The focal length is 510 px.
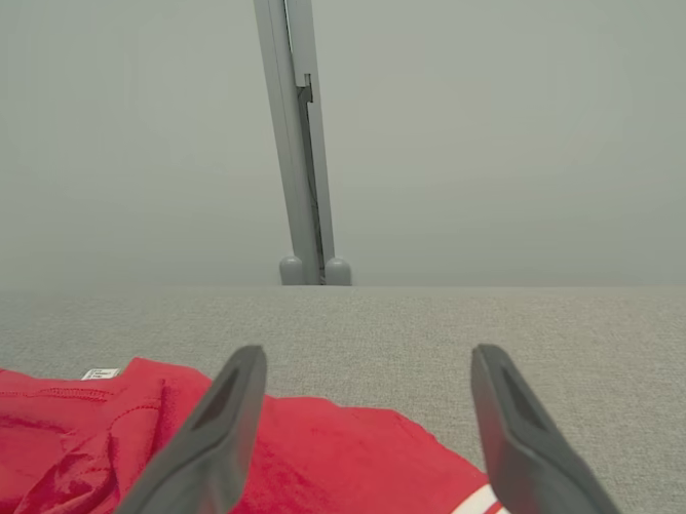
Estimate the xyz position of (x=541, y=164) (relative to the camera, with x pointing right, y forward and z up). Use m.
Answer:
(0.266, 0.687, 0.123)

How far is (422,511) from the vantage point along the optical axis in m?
0.20

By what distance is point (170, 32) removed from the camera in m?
0.70

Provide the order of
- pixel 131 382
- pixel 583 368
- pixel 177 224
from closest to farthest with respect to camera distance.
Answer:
pixel 131 382 < pixel 583 368 < pixel 177 224

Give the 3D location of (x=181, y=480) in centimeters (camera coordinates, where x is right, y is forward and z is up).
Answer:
(-2.4, 7.1, -3.2)

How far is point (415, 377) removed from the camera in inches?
13.15

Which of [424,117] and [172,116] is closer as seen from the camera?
[424,117]

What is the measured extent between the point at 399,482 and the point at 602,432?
0.14 metres

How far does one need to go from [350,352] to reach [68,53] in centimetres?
62.9

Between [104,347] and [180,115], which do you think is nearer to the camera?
[104,347]

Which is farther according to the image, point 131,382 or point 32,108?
point 32,108

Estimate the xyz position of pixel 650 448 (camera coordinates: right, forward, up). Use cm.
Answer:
(17.3, 26.7, -10.8)

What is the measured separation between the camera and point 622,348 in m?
0.36

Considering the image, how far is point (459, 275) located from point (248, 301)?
41.6 centimetres

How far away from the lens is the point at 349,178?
0.74 metres

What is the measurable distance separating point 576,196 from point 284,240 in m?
0.43

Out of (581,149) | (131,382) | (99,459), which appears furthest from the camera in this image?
(581,149)

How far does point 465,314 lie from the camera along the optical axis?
16.31 inches

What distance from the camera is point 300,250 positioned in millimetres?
824

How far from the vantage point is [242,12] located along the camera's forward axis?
0.67 m

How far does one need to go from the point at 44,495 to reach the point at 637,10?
0.71m

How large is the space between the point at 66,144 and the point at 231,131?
0.26 m

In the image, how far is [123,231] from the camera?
84.8cm
